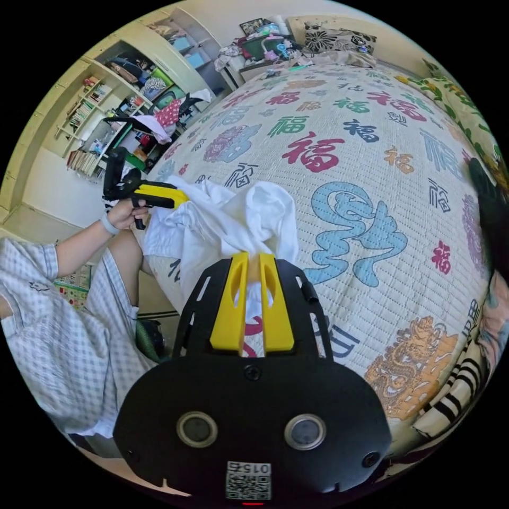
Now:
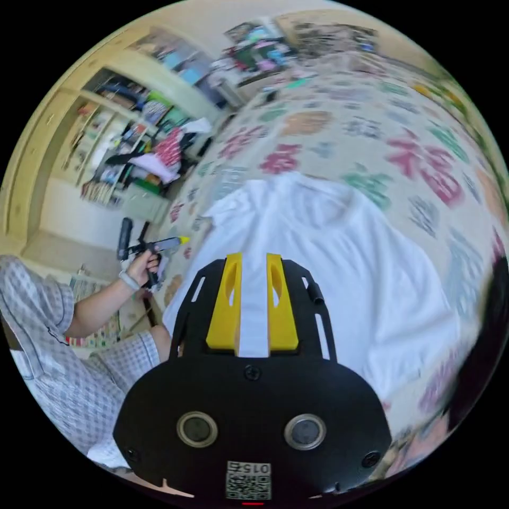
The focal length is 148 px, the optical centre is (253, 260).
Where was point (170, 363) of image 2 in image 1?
on the gripper
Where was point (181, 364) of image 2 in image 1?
on the gripper
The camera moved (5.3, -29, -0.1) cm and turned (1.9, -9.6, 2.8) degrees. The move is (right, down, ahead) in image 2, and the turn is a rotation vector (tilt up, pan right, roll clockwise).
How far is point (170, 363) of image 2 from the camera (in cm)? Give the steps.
Same point in image 1: it moves with the camera, so can't triangulate
Depth: about 4.5 cm
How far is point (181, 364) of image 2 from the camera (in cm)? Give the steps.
Same point in image 1: it moves with the camera, so can't triangulate
Depth: about 4.5 cm
